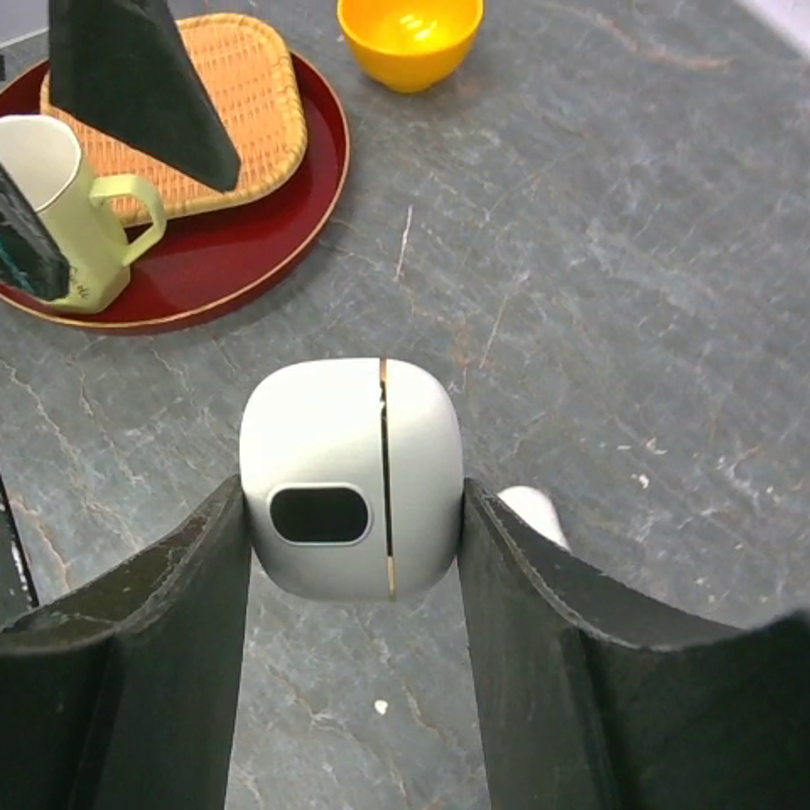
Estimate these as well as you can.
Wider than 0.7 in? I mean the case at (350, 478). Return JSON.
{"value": true}
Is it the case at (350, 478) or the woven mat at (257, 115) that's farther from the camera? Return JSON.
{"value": "woven mat"}
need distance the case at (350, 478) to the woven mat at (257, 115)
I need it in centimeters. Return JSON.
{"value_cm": 46}
